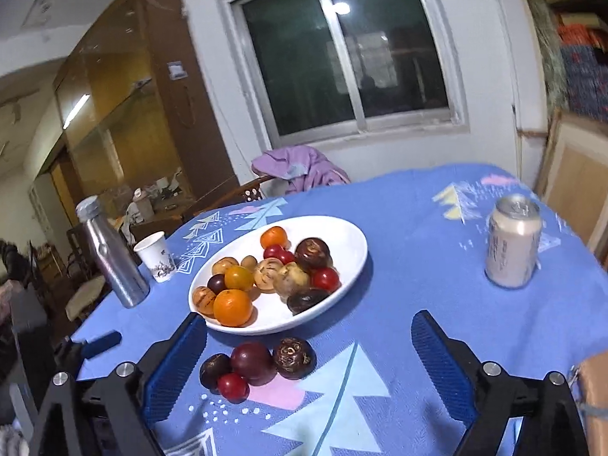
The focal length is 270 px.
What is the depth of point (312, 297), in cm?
26.6
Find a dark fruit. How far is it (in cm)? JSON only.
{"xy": [215, 371], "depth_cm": 22.2}
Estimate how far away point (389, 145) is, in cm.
129.0
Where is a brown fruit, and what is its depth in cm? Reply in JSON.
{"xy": [294, 358], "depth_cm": 22.9}
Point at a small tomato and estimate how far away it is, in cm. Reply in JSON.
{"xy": [232, 386], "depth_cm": 21.4}
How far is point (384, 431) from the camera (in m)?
0.16
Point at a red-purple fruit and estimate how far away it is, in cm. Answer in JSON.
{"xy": [253, 362], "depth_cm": 22.3}
